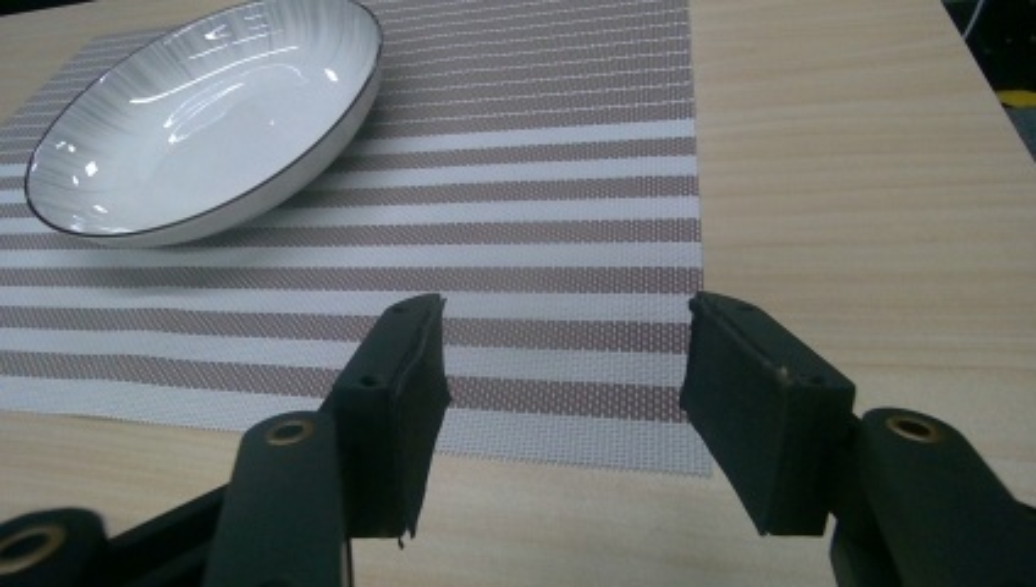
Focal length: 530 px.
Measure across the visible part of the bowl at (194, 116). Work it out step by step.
Real size ≈ 17.2 cm
Edges: (33, 207), (379, 47)
Size in pixels = √((379 − 33)² + (207 − 47)²) = 381 px
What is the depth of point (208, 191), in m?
0.266
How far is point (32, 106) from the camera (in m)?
0.368
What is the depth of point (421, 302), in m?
0.099
